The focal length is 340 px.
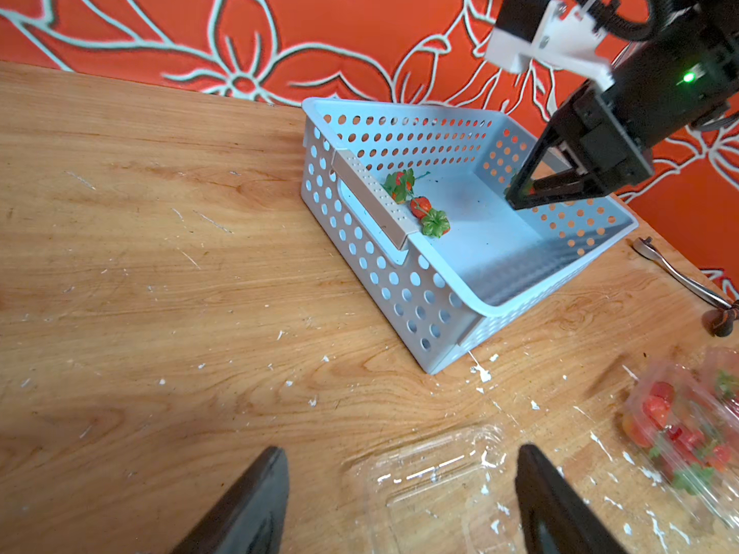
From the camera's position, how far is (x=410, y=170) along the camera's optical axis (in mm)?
355

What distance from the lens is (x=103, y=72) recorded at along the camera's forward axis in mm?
371

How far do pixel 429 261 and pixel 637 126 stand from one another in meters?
0.17

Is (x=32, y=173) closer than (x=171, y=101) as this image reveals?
Yes

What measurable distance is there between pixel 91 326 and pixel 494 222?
370mm

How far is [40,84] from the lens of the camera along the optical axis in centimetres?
31.4

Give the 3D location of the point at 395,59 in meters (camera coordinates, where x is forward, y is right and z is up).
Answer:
(0.470, 0.038, 0.283)

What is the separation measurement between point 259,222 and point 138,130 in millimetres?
137

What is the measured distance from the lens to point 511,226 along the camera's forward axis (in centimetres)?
40.8

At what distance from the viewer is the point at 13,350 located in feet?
0.60

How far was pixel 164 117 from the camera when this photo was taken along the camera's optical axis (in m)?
0.34

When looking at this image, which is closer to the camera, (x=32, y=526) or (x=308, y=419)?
(x=32, y=526)

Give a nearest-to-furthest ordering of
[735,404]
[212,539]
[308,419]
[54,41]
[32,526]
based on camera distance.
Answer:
[212,539] → [32,526] → [308,419] → [735,404] → [54,41]

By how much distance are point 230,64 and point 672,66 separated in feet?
1.38

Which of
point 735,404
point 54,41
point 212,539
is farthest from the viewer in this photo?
point 54,41

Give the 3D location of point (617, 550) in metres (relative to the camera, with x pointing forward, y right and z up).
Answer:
(0.057, 0.043, -0.045)

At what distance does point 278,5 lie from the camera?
0.38 m

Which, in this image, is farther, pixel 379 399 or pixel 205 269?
pixel 205 269

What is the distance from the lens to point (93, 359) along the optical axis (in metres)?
0.19

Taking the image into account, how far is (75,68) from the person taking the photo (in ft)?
1.18

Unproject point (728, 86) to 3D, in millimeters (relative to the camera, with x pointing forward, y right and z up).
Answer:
(176, 208, 103)

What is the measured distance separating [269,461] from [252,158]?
30.3 cm

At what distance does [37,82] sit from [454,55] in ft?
1.55
